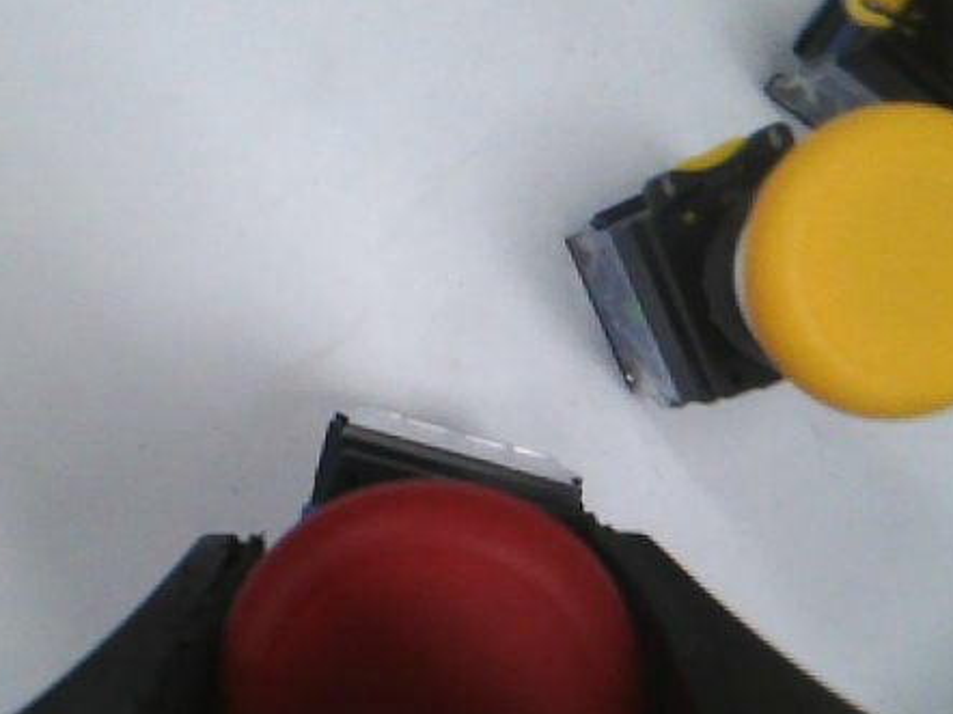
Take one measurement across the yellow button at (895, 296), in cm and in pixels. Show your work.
Real size ≈ 3.6 cm
Endpoints: (895, 104), (895, 415)
Size in the image = 415 - 104 = 311 px
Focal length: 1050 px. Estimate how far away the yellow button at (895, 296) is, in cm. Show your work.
Depth = focal length × real size / size in the image = 1050 × 3.6 / 311 = 12.2 cm
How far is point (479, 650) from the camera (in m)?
0.093
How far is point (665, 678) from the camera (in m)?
0.094
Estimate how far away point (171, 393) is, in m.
0.187
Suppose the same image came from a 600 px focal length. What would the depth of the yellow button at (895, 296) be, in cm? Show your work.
Depth = focal length × real size / size in the image = 600 × 3.6 / 311 = 6.9 cm
